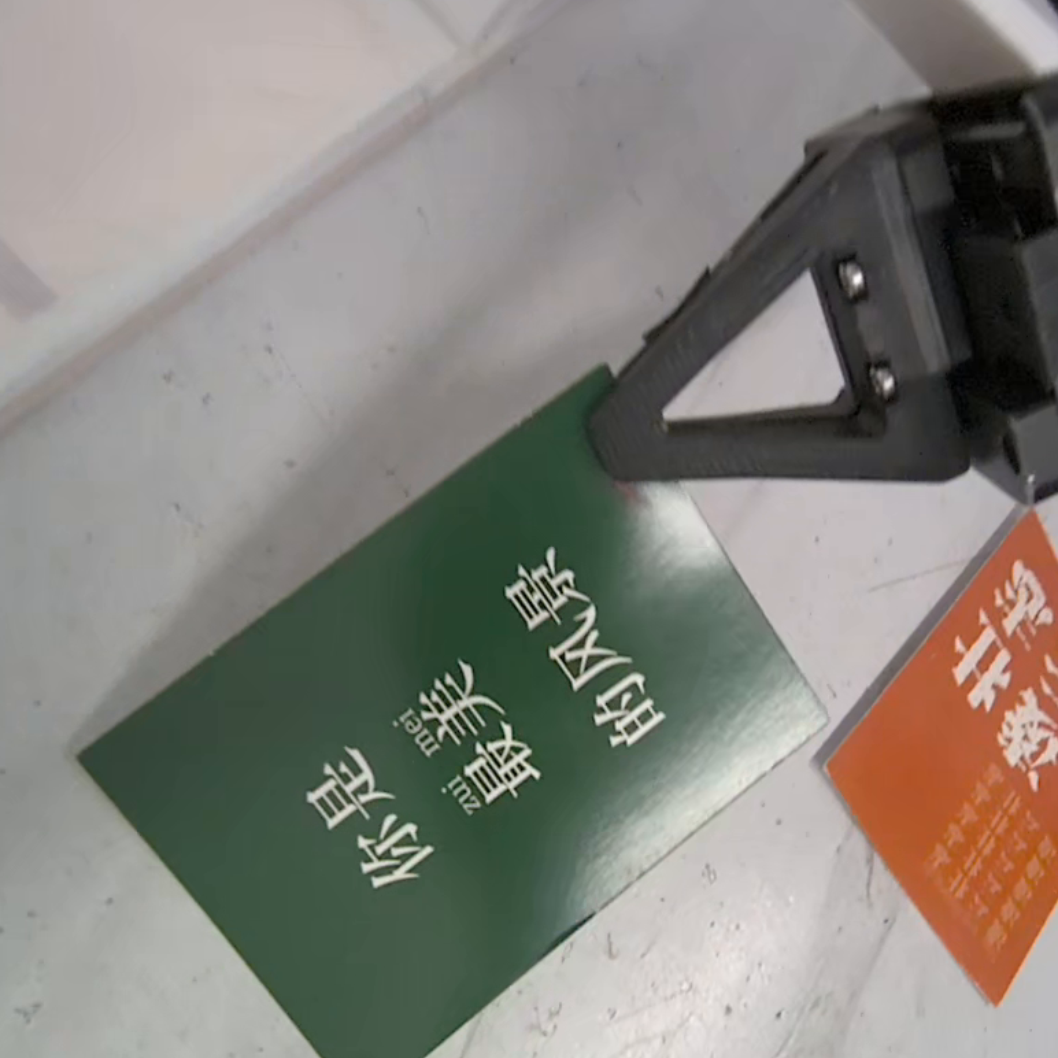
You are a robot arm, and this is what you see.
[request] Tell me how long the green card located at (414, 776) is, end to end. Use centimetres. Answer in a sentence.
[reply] In the real world, the longest dimension of the green card located at (414, 776) is about 13.7 centimetres.
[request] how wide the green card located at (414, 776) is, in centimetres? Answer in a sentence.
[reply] To fit around the green card located at (414, 776), the fingers should spread 9.5 centimetres.
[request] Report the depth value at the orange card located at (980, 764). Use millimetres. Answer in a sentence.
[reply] The estimated depth of the orange card located at (980, 764) from the camera is 323 millimetres.
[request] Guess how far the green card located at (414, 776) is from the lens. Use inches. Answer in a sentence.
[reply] From where the picture was taken, the green card located at (414, 776) is about 8.2 inches away.
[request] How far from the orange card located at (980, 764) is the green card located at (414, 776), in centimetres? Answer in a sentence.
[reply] Taking depth into account, the green card located at (414, 776) and the orange card located at (980, 764) are 20.3 centimetres apart.
